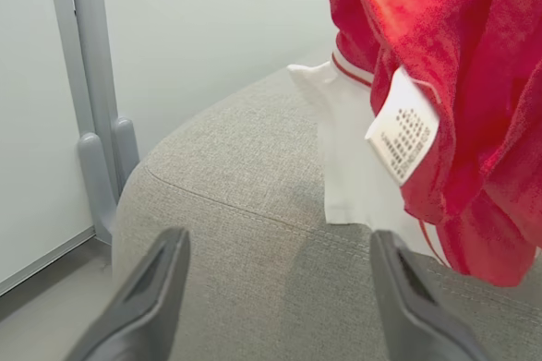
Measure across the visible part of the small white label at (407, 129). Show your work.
Actual size ~ 2.1 cm
Edge pixels: (377, 114), (432, 141)
Size in the image = sqrt((432 - 377)**2 + (141 - 114)**2) = 61 px
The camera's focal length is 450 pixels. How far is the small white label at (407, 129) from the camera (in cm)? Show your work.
Depth = focal length * actual size / size in the image = 450 * 2.1 / 61 = 15.5 cm
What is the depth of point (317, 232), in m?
0.352
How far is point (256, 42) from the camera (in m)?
1.009
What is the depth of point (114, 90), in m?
0.699
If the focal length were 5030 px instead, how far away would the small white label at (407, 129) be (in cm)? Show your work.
Depth = focal length * actual size / size in the image = 5030 * 2.1 / 61 = 173.2 cm
